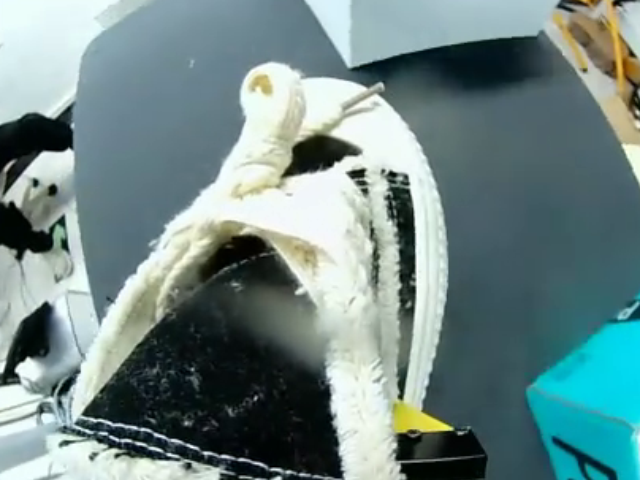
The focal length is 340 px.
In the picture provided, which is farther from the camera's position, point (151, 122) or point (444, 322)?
point (151, 122)

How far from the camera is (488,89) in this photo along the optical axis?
329 mm

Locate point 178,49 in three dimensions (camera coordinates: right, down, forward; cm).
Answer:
(-20.8, -26.8, 38.7)

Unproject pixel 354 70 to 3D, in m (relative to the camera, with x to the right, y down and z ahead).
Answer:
(0.031, -0.194, 0.347)

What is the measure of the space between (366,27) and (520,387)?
39.1cm

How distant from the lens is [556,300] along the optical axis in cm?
27.1

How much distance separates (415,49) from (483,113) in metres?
0.11

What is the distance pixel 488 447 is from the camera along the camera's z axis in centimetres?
24.6

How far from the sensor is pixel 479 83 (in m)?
0.33

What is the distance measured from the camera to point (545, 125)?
31.4cm

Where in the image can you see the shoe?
(247, 363)

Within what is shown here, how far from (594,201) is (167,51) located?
0.59 meters

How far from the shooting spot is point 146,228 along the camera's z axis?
0.33 meters

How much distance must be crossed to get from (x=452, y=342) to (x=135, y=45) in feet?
1.97

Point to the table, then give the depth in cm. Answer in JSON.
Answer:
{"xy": [531, 189], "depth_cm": 29.9}

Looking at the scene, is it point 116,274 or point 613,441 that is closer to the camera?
point 613,441

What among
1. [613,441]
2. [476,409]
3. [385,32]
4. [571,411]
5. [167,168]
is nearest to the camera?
[613,441]

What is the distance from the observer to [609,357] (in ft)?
0.65

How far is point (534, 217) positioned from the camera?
0.958 feet
